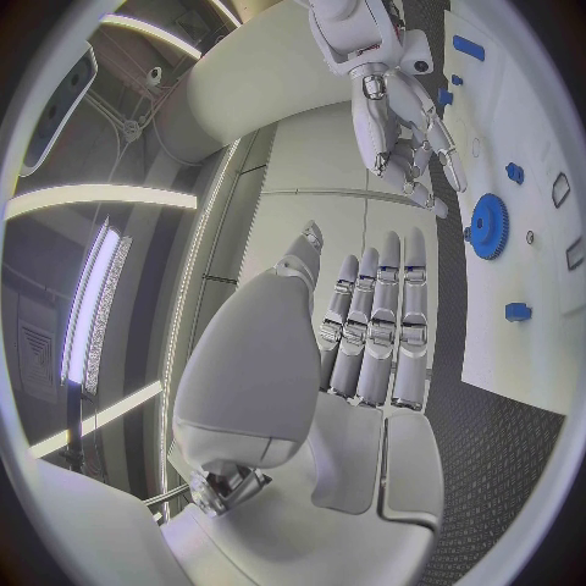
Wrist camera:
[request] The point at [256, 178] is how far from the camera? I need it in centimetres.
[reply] I'd estimate 162.8 cm.
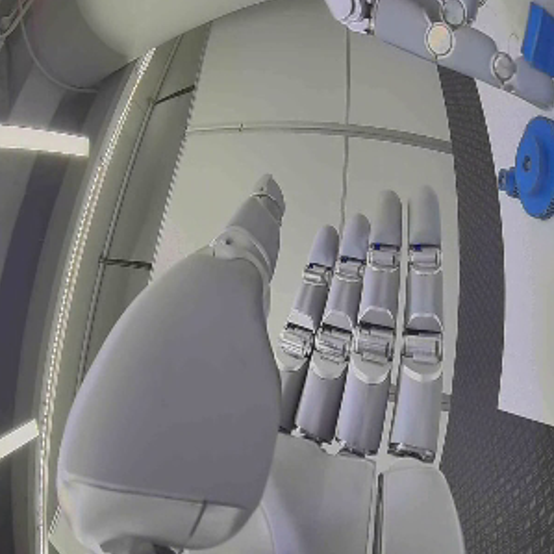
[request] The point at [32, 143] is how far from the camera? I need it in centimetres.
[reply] I'd estimate 79.7 cm.
